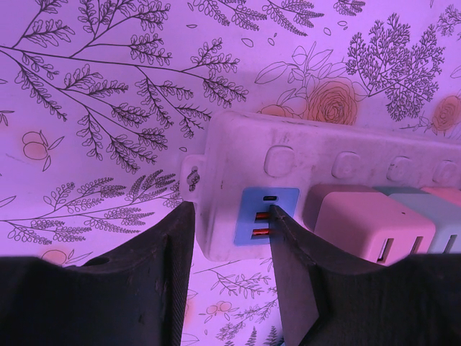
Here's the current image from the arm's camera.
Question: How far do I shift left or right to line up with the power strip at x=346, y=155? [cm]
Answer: 6.1 cm to the right

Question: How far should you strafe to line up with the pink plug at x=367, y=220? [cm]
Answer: 5.9 cm to the right

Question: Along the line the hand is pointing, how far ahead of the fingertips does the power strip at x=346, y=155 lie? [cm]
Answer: approx. 2.2 cm

